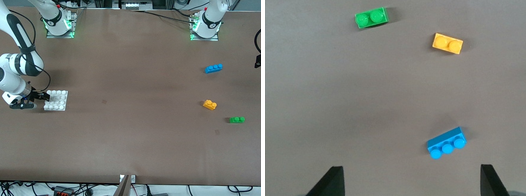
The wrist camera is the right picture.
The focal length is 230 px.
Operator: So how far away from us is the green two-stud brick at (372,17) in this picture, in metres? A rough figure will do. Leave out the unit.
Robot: 0.47
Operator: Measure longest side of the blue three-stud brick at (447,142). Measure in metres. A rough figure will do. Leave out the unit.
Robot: 0.09
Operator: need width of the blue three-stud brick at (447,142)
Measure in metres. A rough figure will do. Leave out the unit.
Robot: 0.05
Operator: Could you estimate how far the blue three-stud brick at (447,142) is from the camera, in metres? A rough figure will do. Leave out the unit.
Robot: 0.56
